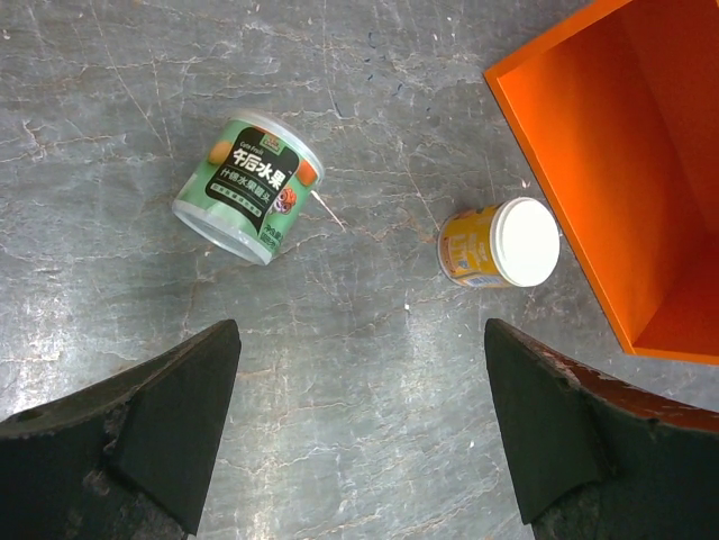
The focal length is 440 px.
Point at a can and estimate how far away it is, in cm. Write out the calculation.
Pixel: (243, 197)
Opposite edges: (207, 155), (297, 215)
Size in the image = sqrt((297 - 207)^2 + (215 - 155)^2) = 108 px
Physical size: about 6.0 cm
Depth = focal length * physical size / size in the image = 440 * 6.0 / 108 = 24.4 cm
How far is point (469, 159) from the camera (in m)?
0.396
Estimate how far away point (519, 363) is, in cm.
11.1
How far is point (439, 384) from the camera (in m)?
0.369
